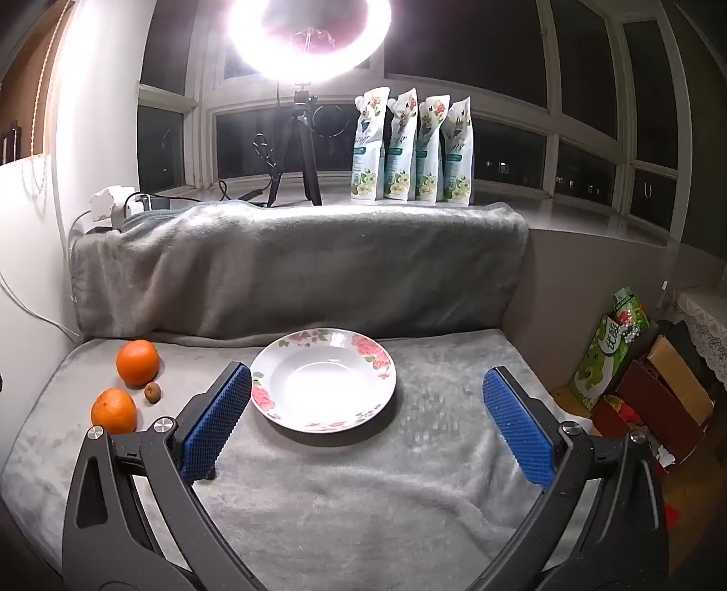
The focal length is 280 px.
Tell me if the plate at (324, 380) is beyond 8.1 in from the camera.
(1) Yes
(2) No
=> 1
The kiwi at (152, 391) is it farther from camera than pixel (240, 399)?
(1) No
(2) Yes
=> 2
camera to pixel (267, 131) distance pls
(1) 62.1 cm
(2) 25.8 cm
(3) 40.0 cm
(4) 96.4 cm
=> 4
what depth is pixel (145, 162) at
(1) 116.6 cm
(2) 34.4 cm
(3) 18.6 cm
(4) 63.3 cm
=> 4
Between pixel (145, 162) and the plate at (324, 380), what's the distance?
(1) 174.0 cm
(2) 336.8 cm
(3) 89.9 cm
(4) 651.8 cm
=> 3
